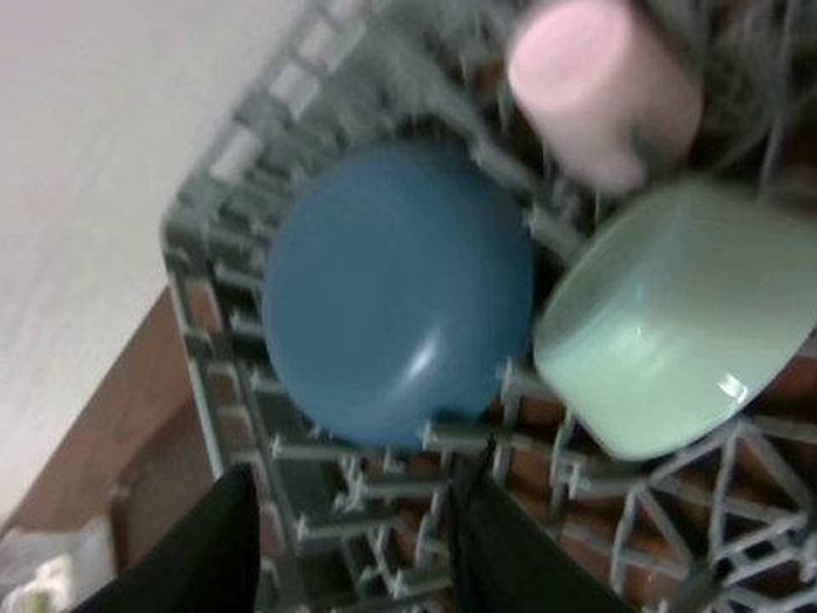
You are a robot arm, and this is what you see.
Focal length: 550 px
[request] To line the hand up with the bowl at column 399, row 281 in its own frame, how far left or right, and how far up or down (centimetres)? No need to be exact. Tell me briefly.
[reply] You'd move 3 centimetres to the right and 4 centimetres down.
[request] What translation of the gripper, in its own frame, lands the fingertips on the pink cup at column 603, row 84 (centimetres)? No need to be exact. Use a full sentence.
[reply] Shift 11 centimetres to the right, 6 centimetres up and 18 centimetres forward.
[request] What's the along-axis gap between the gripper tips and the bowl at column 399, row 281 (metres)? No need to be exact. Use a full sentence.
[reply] Moving straight along its axis, the tool tip reaches the level of the bowl at column 399, row 281 after 0.20 metres.
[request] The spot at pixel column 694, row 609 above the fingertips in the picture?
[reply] No.
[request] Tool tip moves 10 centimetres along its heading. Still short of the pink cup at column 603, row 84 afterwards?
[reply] yes
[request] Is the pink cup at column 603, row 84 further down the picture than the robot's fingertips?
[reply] No.
